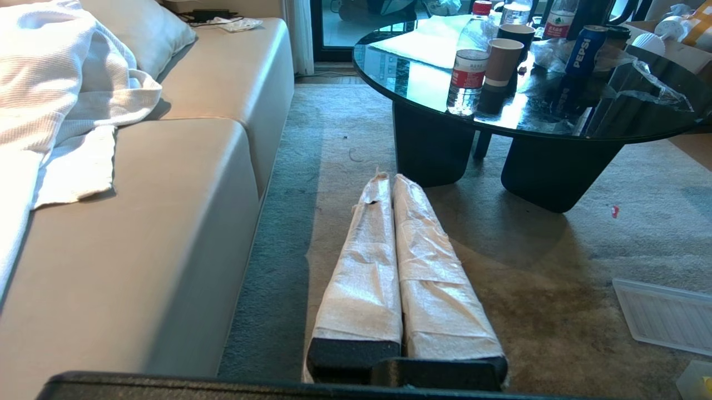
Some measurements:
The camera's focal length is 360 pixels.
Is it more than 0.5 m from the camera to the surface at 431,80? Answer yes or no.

Yes

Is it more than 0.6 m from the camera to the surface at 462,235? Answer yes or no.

Yes

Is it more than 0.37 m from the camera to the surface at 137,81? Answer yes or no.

Yes

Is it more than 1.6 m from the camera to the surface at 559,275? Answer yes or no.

No

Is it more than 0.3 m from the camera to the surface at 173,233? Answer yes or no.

Yes

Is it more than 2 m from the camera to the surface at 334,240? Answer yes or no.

No

